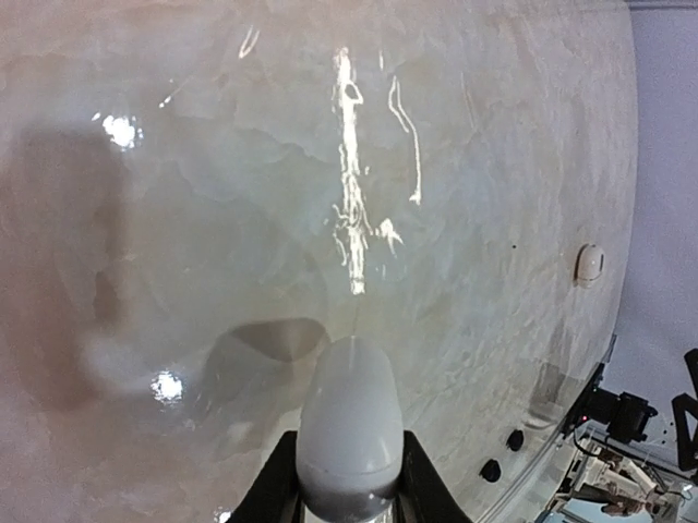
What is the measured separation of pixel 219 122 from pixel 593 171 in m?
0.386

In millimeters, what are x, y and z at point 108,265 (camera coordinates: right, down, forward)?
(-67, 3, 90)

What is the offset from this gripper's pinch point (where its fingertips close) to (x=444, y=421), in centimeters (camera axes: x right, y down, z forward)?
(6.5, 5.7, 13.2)

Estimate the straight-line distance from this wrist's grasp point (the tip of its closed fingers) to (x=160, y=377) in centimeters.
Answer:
6.3

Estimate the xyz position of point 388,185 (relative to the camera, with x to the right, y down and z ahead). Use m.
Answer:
(0.017, -0.029, 0.149)

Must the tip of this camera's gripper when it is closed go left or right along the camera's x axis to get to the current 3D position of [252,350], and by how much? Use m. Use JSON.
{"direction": "left", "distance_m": 0.033}

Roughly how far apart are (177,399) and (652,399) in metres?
0.995

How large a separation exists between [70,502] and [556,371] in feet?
1.518

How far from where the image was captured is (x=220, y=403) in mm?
121

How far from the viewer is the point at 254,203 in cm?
11.5

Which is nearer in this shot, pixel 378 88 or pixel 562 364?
pixel 378 88

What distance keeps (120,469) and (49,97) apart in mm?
121

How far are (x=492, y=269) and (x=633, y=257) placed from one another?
0.662 meters

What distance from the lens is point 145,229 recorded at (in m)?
0.095

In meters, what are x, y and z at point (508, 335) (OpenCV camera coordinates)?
(0.122, 0.059, 0.256)

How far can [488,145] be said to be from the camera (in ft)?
0.623

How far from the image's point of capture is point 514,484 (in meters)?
0.420

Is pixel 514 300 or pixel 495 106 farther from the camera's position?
pixel 514 300

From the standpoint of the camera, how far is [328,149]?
128 mm

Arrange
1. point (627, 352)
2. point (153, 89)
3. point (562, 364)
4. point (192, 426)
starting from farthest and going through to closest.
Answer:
point (627, 352) → point (562, 364) → point (192, 426) → point (153, 89)

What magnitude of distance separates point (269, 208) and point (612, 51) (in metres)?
0.519

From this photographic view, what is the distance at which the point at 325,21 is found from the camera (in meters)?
0.115

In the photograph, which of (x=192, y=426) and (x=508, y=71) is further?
(x=508, y=71)

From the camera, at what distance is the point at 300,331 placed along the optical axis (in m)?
0.137

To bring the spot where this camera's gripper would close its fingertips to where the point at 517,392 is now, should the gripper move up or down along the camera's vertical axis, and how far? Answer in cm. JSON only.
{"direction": "down", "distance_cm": 7.5}

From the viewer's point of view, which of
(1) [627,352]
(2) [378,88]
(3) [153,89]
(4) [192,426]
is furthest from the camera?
(1) [627,352]

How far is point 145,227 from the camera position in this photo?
0.312 ft
